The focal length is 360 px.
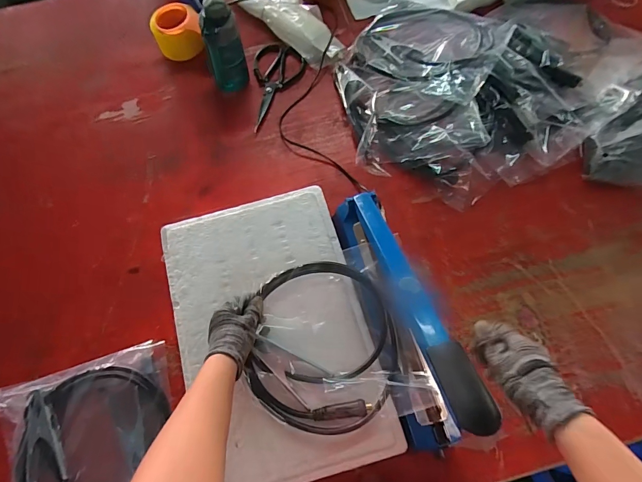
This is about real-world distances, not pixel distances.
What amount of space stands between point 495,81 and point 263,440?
750 mm

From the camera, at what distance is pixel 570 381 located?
0.580 m

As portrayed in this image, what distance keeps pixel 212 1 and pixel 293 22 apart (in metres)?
0.201

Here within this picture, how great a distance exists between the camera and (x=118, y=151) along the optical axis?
69.4cm

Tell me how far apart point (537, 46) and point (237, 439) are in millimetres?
917

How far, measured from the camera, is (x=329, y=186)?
0.686 metres

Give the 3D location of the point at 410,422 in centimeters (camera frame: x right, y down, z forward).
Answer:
(12.2, 25.0, 49.4)

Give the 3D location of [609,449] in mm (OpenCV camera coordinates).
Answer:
(246, 179, 318)

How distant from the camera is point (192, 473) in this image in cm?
29.5

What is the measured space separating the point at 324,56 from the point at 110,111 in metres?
0.454

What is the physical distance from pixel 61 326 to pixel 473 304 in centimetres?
69.0

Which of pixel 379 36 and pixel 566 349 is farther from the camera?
pixel 379 36

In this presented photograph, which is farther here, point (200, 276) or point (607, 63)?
point (607, 63)

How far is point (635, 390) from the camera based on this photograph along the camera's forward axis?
0.573 m

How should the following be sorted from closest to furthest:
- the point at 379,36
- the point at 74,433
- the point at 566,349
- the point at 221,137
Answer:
1. the point at 74,433
2. the point at 566,349
3. the point at 221,137
4. the point at 379,36

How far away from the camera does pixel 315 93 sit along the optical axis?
2.467 feet

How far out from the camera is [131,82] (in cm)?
75.2

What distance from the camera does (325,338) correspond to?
0.534 m

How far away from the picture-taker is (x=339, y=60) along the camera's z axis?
762 mm

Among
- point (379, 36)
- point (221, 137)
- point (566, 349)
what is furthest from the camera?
point (379, 36)

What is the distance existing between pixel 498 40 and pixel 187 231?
702 mm

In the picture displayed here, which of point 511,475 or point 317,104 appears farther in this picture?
point 317,104

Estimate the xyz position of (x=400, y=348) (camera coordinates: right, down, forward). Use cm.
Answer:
(11.3, 15.5, 51.9)
